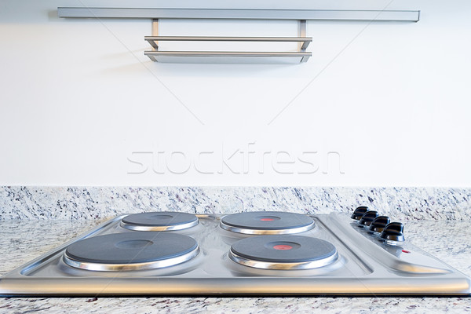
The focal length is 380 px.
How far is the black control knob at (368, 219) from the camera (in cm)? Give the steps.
Edge pixels: (375, 210), (362, 225)
Physical size: about 5.1 cm
Size in pixels = sqrt((375 - 362)^2 + (225 - 210)^2) = 20 px
Distance = focal length * physical size / size in pixels = 380 * 5.1 / 20 = 96.9 cm
